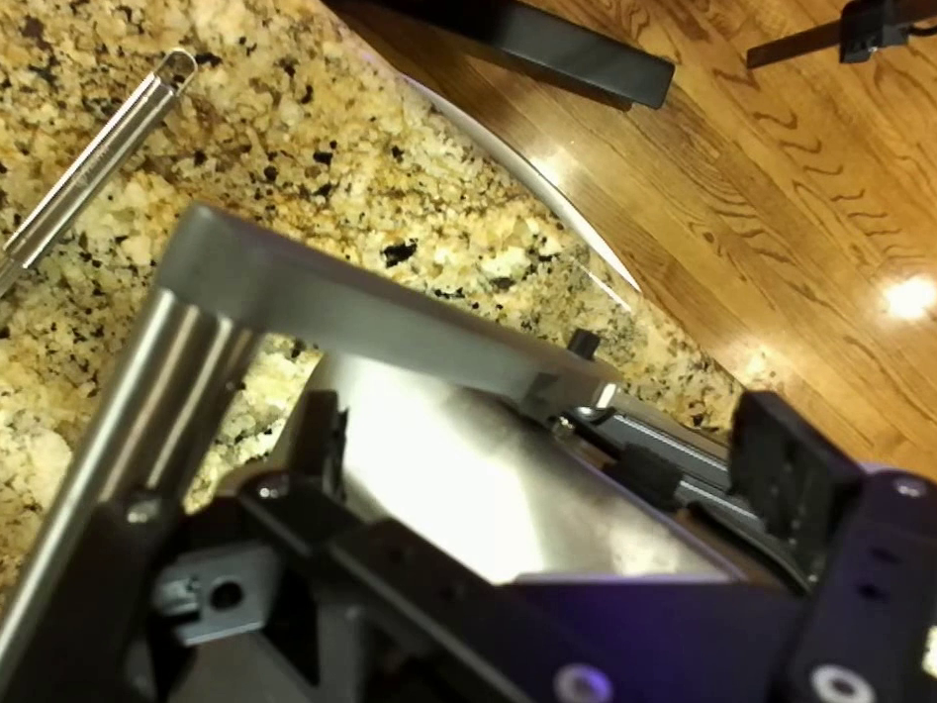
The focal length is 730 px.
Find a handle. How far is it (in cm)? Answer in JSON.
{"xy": [142, 112], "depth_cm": 37.1}
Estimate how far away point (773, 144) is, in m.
1.415
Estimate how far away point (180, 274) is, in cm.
10.8
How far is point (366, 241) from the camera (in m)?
0.406
